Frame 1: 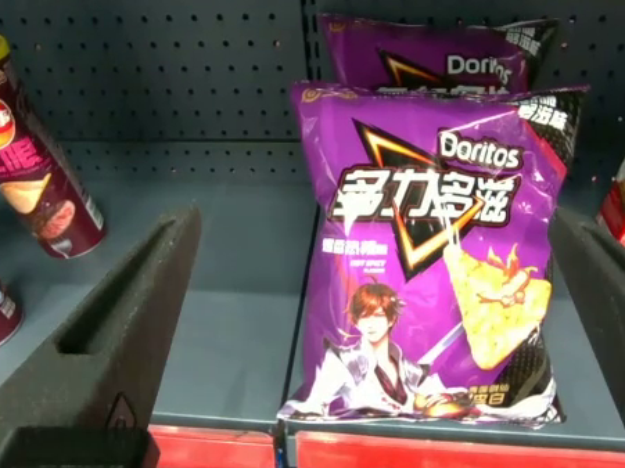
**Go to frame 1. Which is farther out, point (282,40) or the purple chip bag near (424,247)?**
point (282,40)

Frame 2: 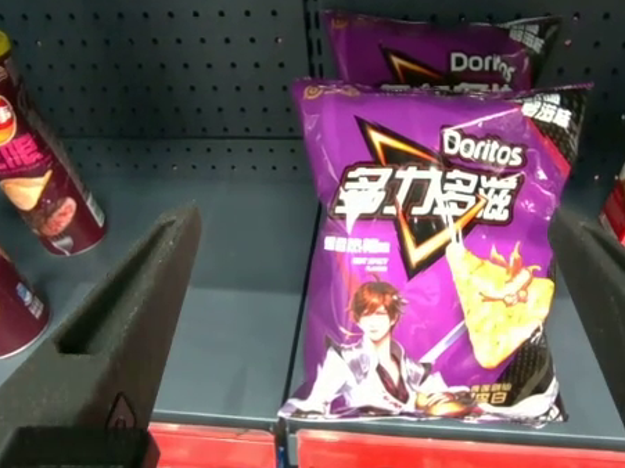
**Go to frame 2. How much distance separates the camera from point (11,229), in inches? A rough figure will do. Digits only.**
21

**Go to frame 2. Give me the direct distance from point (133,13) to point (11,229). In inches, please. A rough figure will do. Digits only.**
11

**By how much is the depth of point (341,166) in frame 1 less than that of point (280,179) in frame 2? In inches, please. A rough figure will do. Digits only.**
10

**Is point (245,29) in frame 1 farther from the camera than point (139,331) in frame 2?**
Yes.

